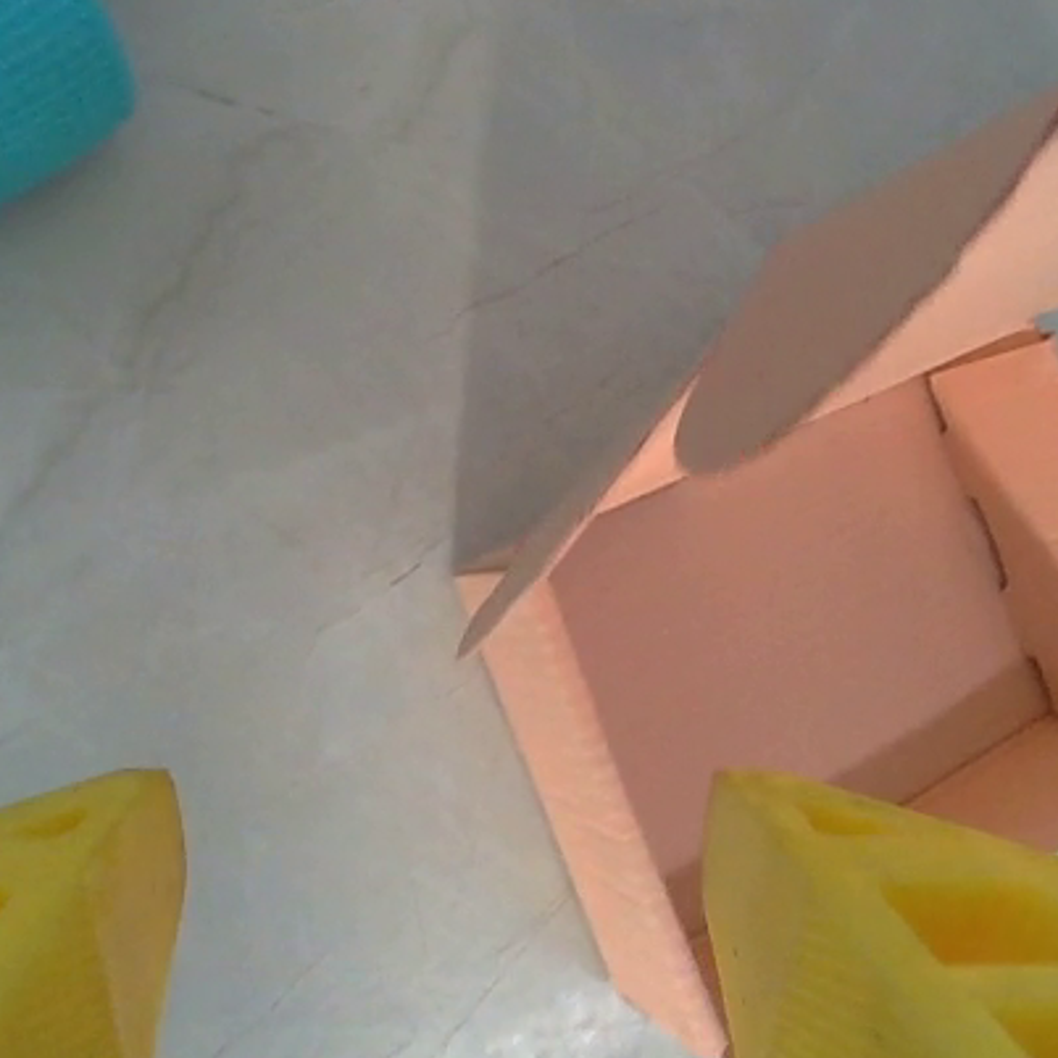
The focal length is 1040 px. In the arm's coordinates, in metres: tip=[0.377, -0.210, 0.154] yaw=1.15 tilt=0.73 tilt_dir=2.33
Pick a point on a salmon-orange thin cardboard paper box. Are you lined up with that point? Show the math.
Salmon-orange thin cardboard paper box: at (861, 572)
Going straight down, the gripper lands at: (238, 732)
Error right in the image ≈ 0.158 m
Error up in the image ≈ 0.036 m
Image right, in the arm's axes = (cos(yaw), sin(yaw)) = (cos(1.15), sin(1.15)) = (0.408, 0.913)
Image up, in the arm's axes = (-sin(yaw), cos(yaw)) = (-0.913, 0.408)
Move = error right × image right + error up × image up = 0.158 × (0.408, 0.913) + 0.036 × (-0.913, 0.408) = (0.032, 0.159) m
Target = tip + move = (0.377, -0.210) + (0.032, 0.159) = (0.409, -0.051) m
Length of the move = √(0.032² + 0.159²) = 0.162 m
Lined up (within 0.02 m)? 0.162 ≥ 0.02, so no
